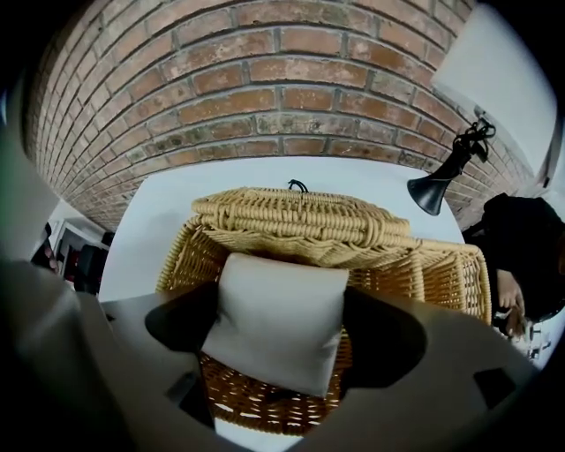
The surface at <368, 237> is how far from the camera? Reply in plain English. The depth is 75 mm.
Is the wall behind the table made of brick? Yes, it is brick.
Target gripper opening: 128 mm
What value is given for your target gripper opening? The target gripper opening is 128 mm.
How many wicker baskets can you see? There is one wicker basket.
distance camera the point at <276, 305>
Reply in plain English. About 76 mm from the camera.
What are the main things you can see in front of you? Wicker basket, white packet-like object, white table, brick wall, black stand
